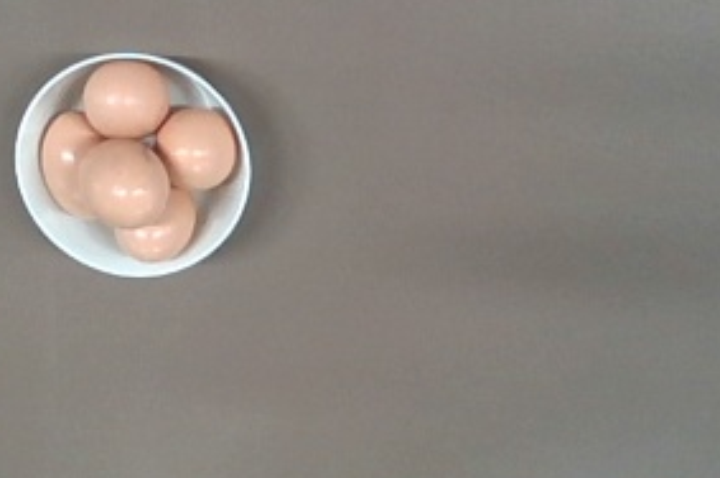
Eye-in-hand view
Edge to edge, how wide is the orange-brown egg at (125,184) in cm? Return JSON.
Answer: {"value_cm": 4.5}
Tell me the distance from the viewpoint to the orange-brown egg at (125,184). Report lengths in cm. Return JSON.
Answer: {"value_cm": 47.6}
